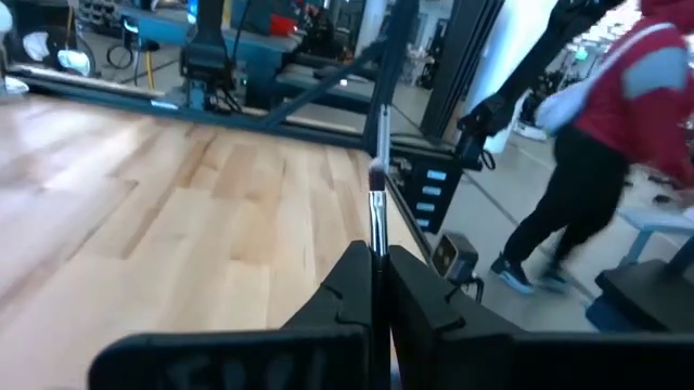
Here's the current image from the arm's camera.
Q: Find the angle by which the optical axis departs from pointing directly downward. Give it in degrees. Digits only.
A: 64
